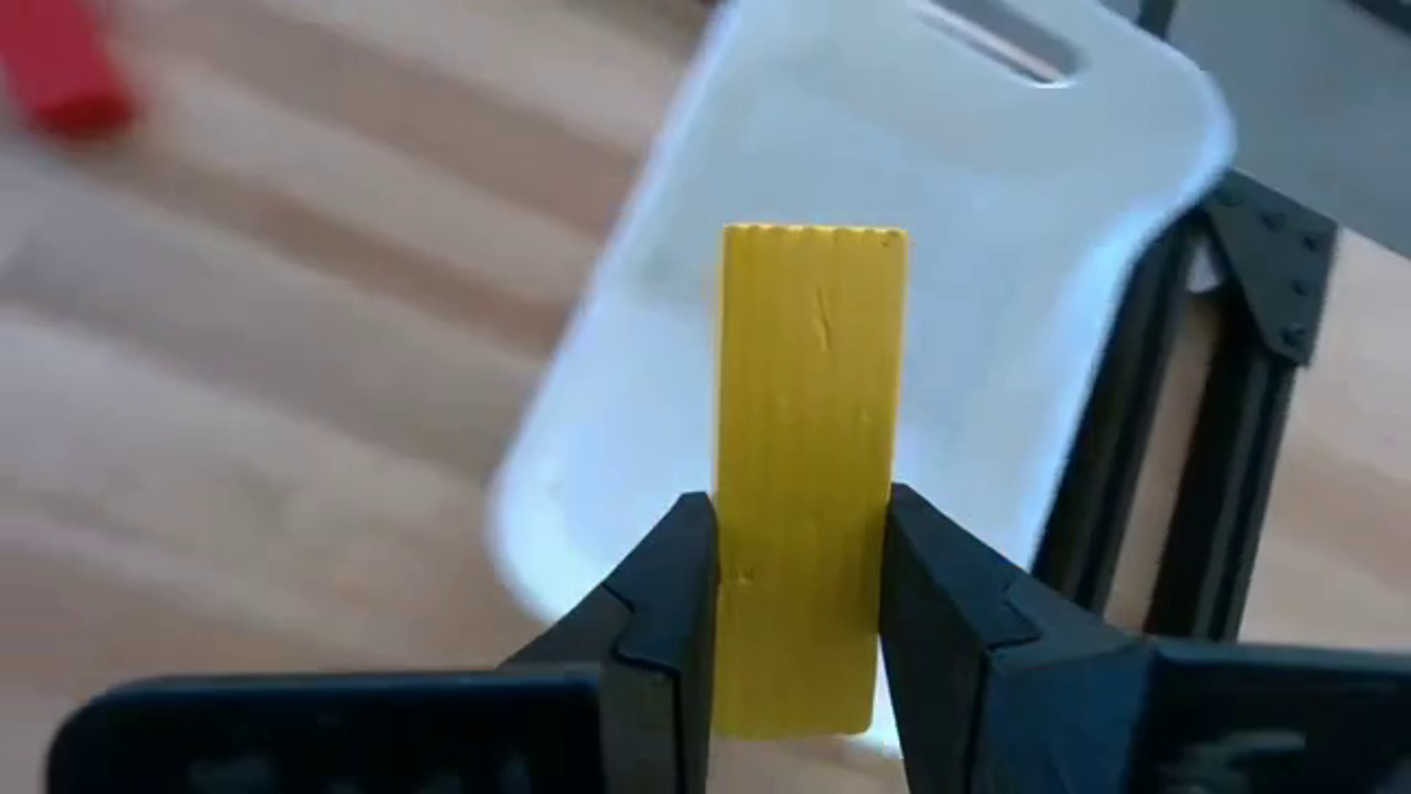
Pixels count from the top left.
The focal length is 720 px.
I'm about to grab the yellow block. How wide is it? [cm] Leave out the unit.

2.2

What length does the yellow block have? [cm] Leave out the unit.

6.6

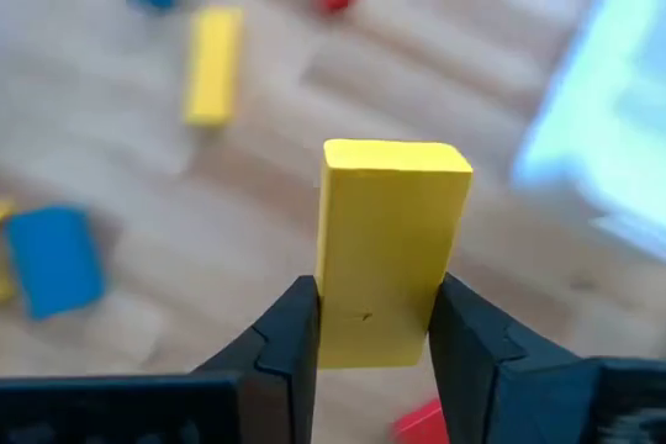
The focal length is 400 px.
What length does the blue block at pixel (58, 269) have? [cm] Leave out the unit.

6.2

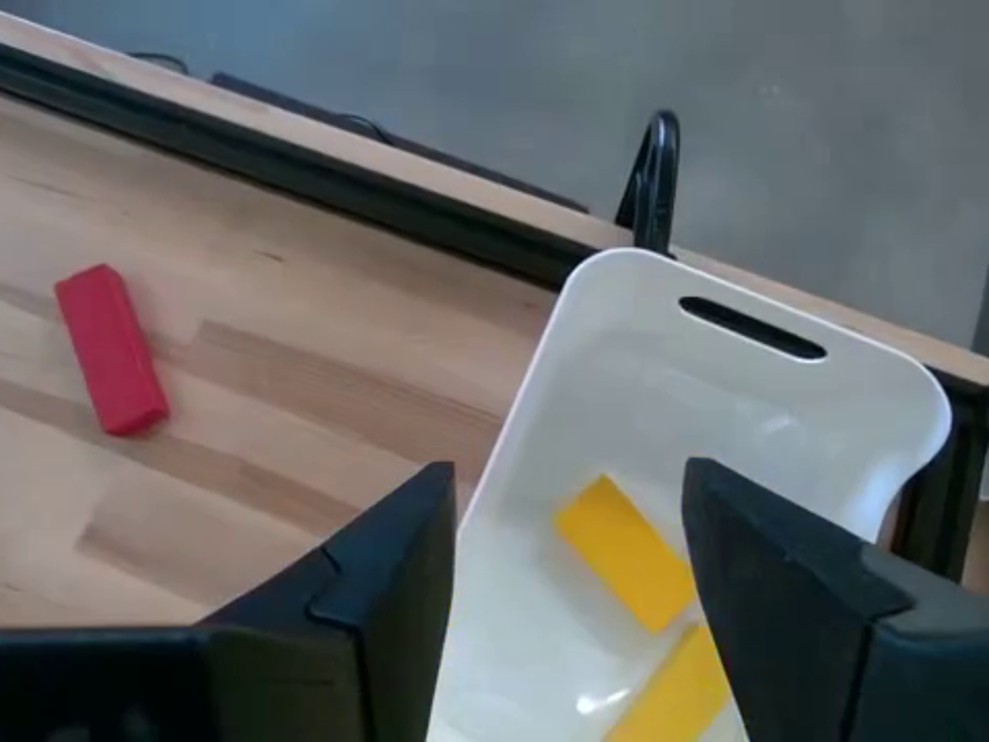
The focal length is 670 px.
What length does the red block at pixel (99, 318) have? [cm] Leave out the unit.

8.1

